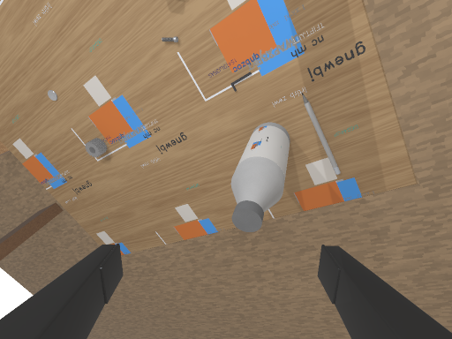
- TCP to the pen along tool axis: 25.8 cm.
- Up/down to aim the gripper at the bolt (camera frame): Up.
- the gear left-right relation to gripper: Left.
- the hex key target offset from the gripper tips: 2.5 cm to the right, then 10.1 cm up, then 27.7 cm forward.
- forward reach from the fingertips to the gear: 37.0 cm.
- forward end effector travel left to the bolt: 28.8 cm.
